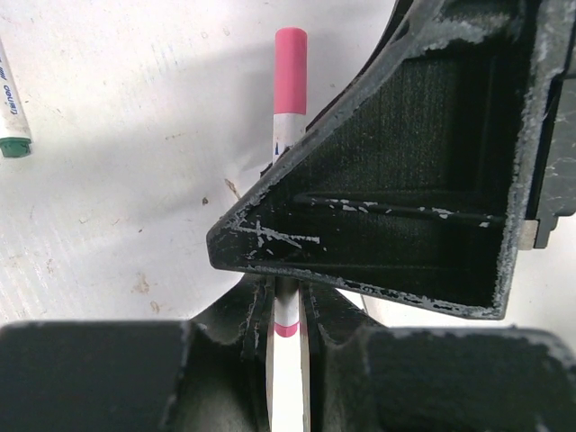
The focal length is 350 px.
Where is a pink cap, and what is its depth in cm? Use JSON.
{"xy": [291, 67], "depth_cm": 12.8}
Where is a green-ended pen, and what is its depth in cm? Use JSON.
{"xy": [14, 130], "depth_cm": 14.9}
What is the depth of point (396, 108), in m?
0.080
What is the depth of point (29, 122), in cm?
15.9
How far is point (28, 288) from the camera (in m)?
0.161
